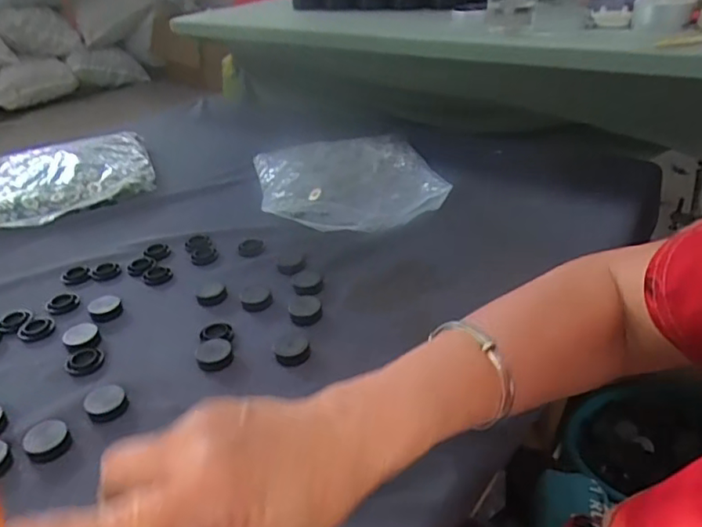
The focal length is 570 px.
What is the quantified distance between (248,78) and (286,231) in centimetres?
66.4

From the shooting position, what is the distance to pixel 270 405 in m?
0.280

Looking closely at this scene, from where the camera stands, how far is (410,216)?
72.6 centimetres

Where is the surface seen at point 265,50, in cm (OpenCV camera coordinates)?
(-15.9, -39.5, 105.3)

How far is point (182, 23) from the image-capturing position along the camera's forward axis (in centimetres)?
104.8

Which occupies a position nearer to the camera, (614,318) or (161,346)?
(614,318)

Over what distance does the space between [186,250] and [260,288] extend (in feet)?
0.470

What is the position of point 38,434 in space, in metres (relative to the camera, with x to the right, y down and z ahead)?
(-0.252, 0.137, 0.457)

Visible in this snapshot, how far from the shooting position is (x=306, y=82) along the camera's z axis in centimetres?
112.3

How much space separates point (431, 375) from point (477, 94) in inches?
28.55

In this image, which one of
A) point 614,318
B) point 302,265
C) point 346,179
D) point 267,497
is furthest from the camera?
point 346,179

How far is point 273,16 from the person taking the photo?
94.7cm

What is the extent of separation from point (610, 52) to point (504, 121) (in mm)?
365

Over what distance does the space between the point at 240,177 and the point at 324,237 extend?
225mm

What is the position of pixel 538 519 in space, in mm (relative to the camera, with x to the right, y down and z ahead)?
(253, 345, 764)

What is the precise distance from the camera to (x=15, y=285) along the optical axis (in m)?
0.653

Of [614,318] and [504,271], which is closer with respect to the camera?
[614,318]

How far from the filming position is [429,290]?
0.642 m

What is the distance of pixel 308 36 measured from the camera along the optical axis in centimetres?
92.4

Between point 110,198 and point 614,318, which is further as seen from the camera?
point 110,198

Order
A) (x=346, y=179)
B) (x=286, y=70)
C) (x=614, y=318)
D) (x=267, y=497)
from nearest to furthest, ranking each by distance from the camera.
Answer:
(x=267, y=497), (x=614, y=318), (x=346, y=179), (x=286, y=70)

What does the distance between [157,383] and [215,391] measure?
5.3 centimetres

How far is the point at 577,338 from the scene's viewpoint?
0.327 m
